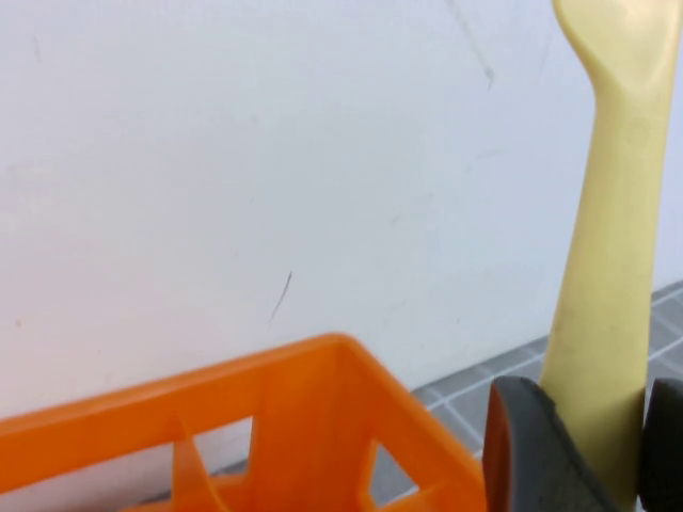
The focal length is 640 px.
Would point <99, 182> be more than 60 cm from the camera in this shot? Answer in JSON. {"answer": false}
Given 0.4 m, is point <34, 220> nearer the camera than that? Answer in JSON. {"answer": true}
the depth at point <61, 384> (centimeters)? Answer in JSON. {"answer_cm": 27.8}
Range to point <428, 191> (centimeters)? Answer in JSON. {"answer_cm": 35.8}
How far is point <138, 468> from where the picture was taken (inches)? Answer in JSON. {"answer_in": 13.3}
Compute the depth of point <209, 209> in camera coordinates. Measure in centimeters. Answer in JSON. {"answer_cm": 27.9}
